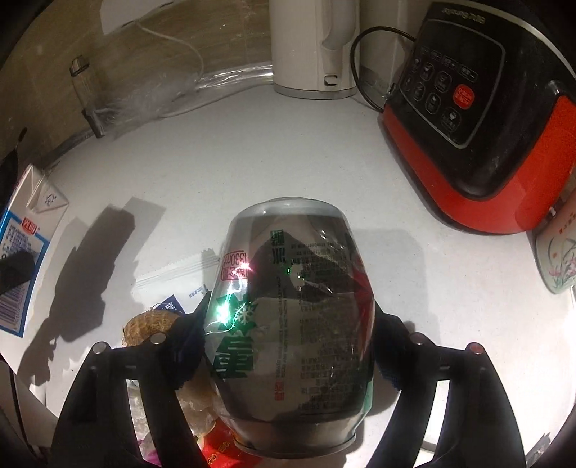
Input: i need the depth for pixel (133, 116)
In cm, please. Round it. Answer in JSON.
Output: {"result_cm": 28}
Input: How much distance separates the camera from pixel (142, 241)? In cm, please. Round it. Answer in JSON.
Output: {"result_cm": 17}
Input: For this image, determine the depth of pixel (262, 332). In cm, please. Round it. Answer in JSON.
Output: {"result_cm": 8}
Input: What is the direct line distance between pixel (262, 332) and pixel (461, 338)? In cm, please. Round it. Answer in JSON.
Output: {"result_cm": 14}
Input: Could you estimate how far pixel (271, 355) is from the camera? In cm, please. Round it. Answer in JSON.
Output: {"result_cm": 7}
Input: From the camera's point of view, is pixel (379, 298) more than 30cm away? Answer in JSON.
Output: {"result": false}
